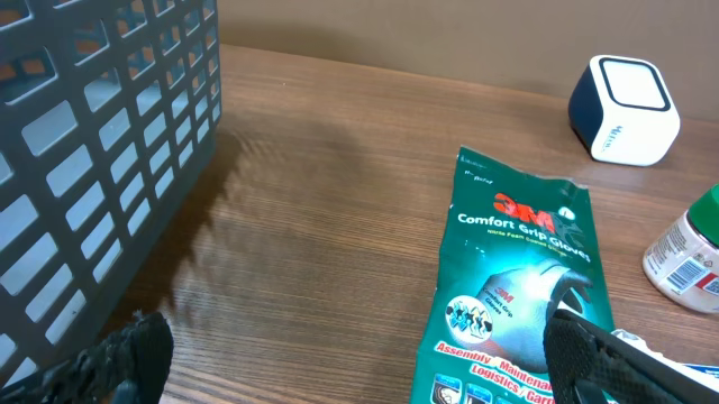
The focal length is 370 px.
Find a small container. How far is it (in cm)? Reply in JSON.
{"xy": [680, 262], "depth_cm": 27.5}
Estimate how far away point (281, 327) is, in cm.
24.9
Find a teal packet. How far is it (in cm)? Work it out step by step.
Pixel: (520, 264)
Endpoints: (438, 275), (611, 310)
Span in the image = √((611 - 438)² + (310 - 275)²) = 177 px
Real span ≈ 13.3 cm
Distance from the camera = focal length × real span / span in the image = 370 × 13.3 / 177 = 27.8 cm
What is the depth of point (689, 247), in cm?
26.5
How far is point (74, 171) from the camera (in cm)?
17.7
